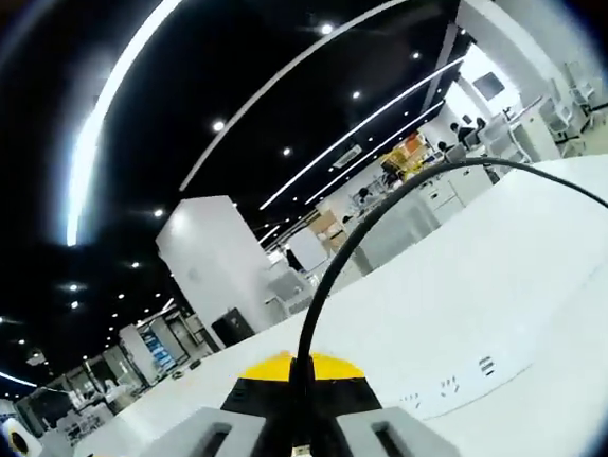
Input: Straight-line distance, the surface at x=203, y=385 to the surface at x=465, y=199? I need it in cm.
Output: 225.2 cm
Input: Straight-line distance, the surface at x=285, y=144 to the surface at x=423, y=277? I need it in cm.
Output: 398.7 cm
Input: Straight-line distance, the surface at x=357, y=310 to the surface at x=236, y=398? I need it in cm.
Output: 51.0 cm
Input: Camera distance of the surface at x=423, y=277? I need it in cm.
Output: 43.1 cm
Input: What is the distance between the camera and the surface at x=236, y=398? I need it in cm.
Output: 6.3 cm
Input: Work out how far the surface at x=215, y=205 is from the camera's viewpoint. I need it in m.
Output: 3.250 m
